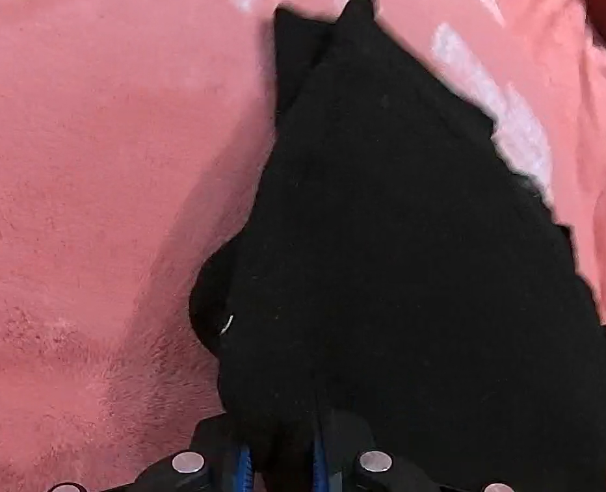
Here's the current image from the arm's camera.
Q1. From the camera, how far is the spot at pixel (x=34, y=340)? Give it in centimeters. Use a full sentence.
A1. The spot at pixel (x=34, y=340) has a depth from the camera of 10 centimetres.

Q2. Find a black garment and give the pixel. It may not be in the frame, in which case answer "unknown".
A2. (x=413, y=251)

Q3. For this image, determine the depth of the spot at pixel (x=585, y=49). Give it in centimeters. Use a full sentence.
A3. The spot at pixel (x=585, y=49) is at a depth of 70 centimetres.

